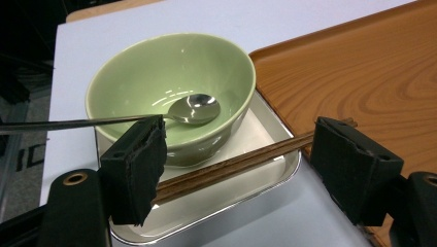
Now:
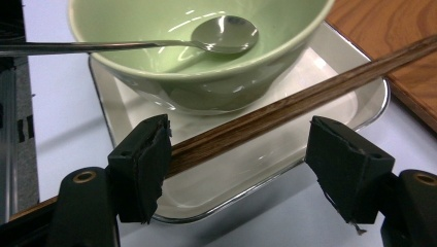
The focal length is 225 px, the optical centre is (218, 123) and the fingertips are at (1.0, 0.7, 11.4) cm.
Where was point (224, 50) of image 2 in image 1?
[192, 122]
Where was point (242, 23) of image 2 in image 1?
[208, 101]
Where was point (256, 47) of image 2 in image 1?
[216, 119]
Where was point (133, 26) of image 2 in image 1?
[127, 103]
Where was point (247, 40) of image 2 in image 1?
[211, 114]
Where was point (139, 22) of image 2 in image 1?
[132, 100]
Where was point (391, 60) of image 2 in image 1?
[303, 138]
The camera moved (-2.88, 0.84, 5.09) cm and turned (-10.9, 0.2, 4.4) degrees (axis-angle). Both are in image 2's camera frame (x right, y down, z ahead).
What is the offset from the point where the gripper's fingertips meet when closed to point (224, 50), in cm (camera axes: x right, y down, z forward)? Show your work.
Same point in image 1: (192, 122)
Lens distortion: small
With the camera's turn undone = (192, 122) rotated by (10.9, -0.2, -4.4) degrees = (189, 81)
Shift in x = 189 - 224 = -35 px
Pixels from centre = 189 - 218 = -29 px
Depth = (focal length * move right - pixels from centre * move ahead) / shift = (225 * (-2.88) - (-29) * 5.09) / (-35) = (-648 - (-147.61)) / (-35) = -500.39 / (-35) = 14.3 cm
Right of the camera = (x - centre x) * depth / focal length = (224 - 218) * 14.3 / 225 = 0.4 cm
Down from the camera = (y - centre y) * depth / focal length = (50 - 123) * 14.3 / 225 = -4.6 cm
From the fingertips = (right, down, depth) - fingertips = (0.4, -4.6, 14.3) - (1.0, 0.7, 11.4) = (-0.6, -5.3, 2.9) cm
Would closing now pinch that exact spot? no
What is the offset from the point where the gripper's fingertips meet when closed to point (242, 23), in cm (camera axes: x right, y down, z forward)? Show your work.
Same point in image 1: (208, 101)
Lens distortion: small
With the camera's turn undone = (208, 101) rotated by (10.9, -0.2, -4.4) degrees = (203, 57)
Shift in x = 203 - 242 = -39 px
Pixels from centre = 203 - 218 = -15 px
Depth = (focal length * move right - pixels from centre * move ahead) / shift = (225 * (-2.88) - (-15) * 5.09) / (-39) = (-648 - (-76.35)) / (-39) = -571.65 / (-39) = 14.7 cm
Right of the camera = (x - centre x) * depth / focal length = (242 - 218) * 14.7 / 225 = 1.6 cm
Down from the camera = (y - centre y) * depth / focal length = (23 - 123) * 14.7 / 225 = -6.5 cm
From the fingertips = (right, down, depth) - fingertips = (1.6, -6.5, 14.7) - (1.0, 0.7, 11.4) = (0.6, -7.2, 3.3) cm
Would closing now pinch that exact spot? no
